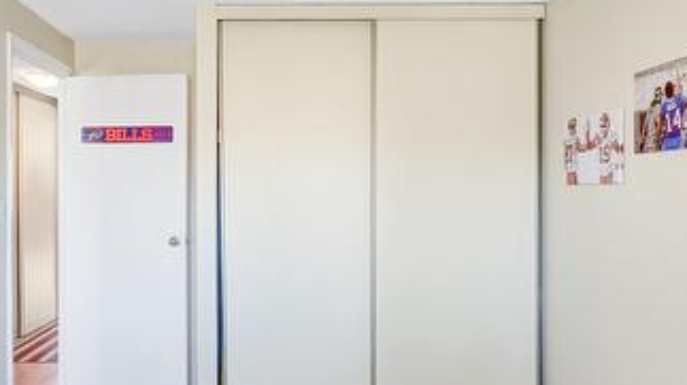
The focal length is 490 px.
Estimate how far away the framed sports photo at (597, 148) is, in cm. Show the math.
Edges: (603, 111), (603, 185)
Real span ~ 32.6 cm
Span in pixels = 185 - 111 = 74 px
Depth = focal length * real span / span in pixels = 490 * 32.6 / 74 = 215.9 cm
